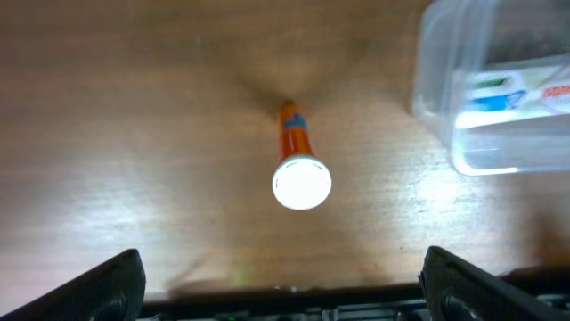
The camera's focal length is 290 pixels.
Question: What's the left-right separation from the fingertips to the container @ 492,90?
Answer: Right: 0.183 m.

Question: According to the camera on the gripper, do we move up or down to point at the container @ 492,90?
Answer: Up.

Question: how far is the white cap @ 301,176 in front of gripper along the direction its pointing
Answer: Approximately 0.078 m.

